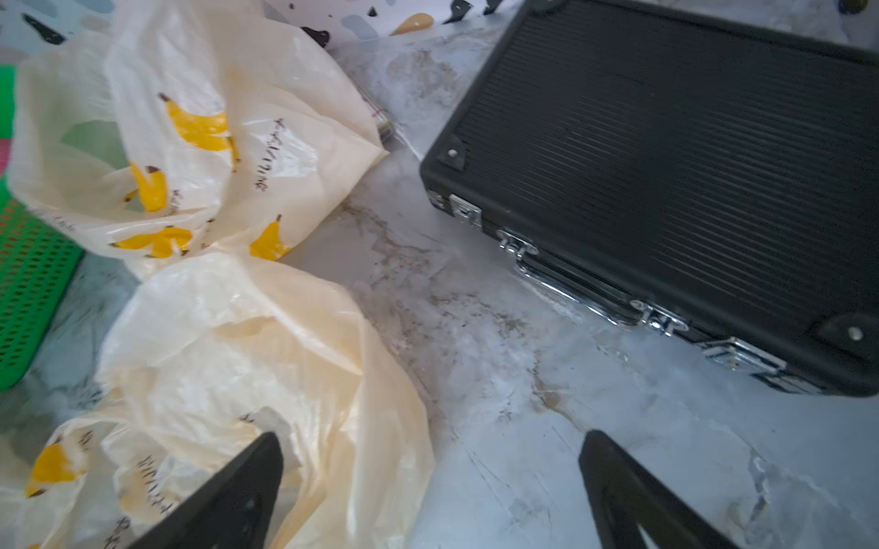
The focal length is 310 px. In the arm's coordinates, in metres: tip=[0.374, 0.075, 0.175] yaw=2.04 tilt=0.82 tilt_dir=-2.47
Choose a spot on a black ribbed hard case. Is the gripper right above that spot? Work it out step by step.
Black ribbed hard case: pixel (667, 156)
Spot straight below the gripper: (479, 412)
Offset right in the image ≈ 0.139 m
Offset up in the image ≈ 0.154 m
Image right, in the arm's axes = (cos(yaw), sin(yaw)) = (cos(2.04), sin(2.04)) = (-0.452, 0.892)
Image up, in the arm's axes = (-sin(yaw), cos(yaw)) = (-0.892, -0.452)
Move = offset right · image right + offset up · image up = 0.139 · (-0.452, 0.892) + 0.154 · (-0.892, -0.452) = (-0.200, 0.054) m
Target = tip + move = (0.374, 0.075) + (-0.200, 0.054) = (0.174, 0.129) m
Distance to move = √((-0.200)² + 0.054²) = 0.207 m
Lined up (within 0.02 m)? 0.207 ≥ 0.02, so no
